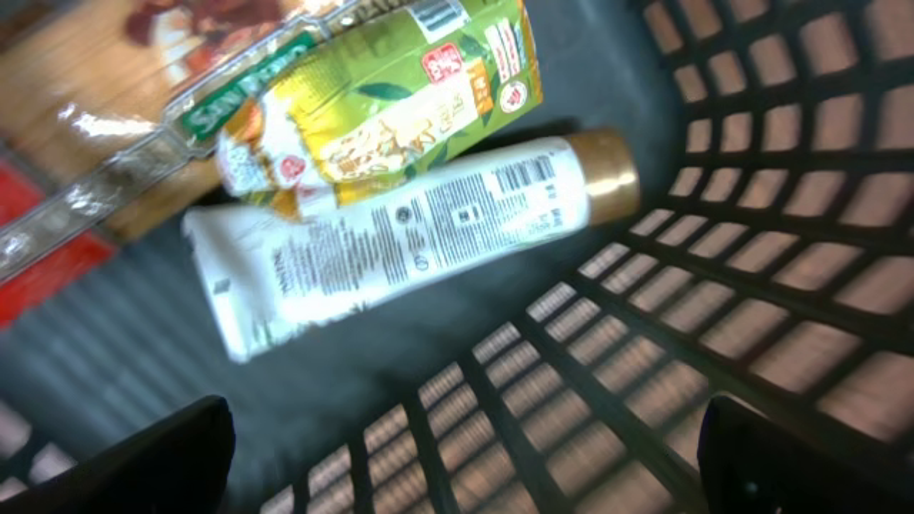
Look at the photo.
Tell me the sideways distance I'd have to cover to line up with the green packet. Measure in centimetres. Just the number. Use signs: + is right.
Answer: -2.5
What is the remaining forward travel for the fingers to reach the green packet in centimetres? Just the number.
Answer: 11.5
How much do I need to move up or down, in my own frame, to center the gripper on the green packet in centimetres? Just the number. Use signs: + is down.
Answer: -4.9
